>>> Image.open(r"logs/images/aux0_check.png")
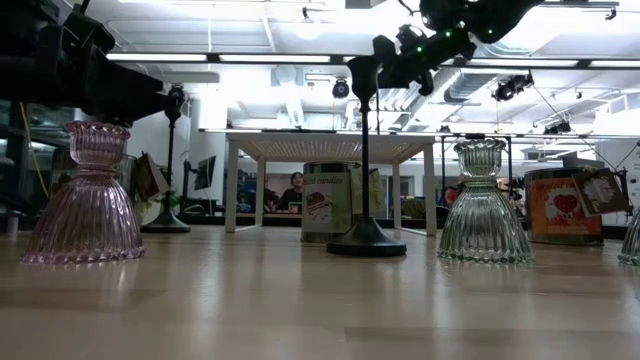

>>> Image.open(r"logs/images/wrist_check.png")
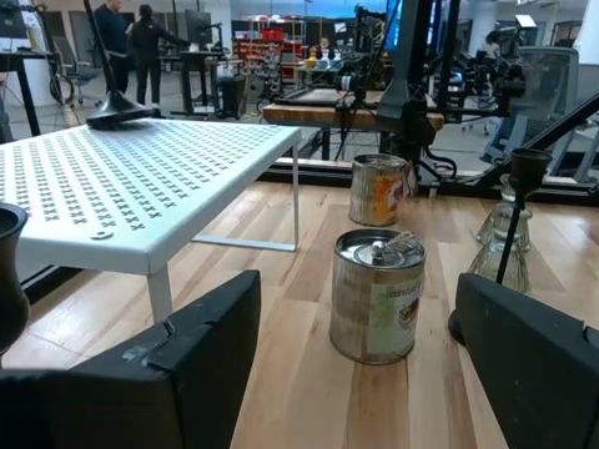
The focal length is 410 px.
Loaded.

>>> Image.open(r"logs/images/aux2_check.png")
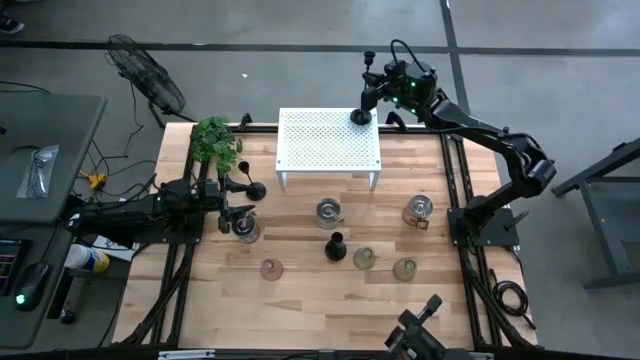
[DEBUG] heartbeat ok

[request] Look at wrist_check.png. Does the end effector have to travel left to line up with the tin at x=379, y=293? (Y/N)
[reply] N
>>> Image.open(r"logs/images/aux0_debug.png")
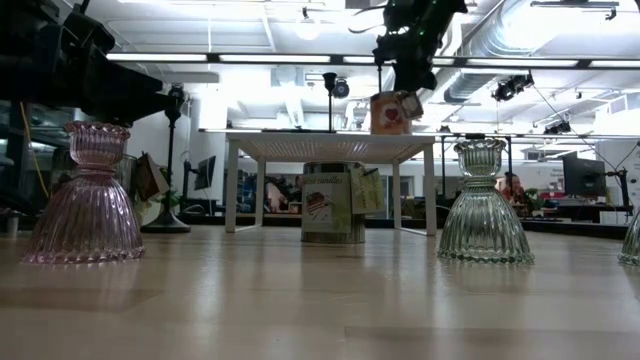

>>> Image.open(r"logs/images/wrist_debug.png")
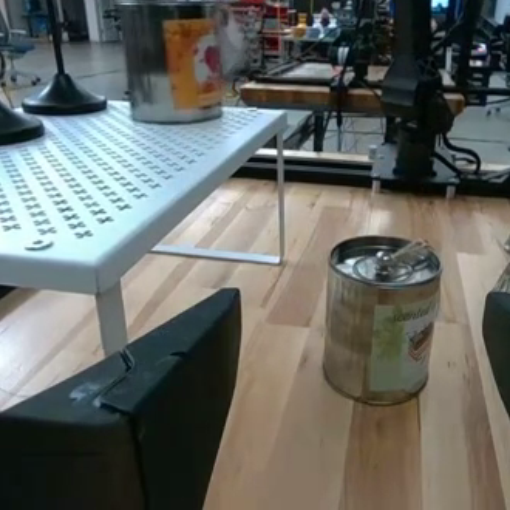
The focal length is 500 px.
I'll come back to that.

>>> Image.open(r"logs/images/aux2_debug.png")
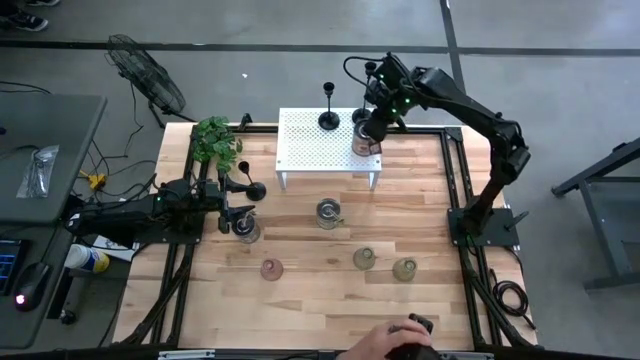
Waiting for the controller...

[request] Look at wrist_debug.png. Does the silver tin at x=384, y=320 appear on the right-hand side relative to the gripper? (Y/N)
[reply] Y
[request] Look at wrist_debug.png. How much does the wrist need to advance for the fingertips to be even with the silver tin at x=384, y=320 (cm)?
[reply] 17.4 cm
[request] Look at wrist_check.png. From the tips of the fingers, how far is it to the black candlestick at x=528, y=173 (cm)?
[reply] 25.5 cm
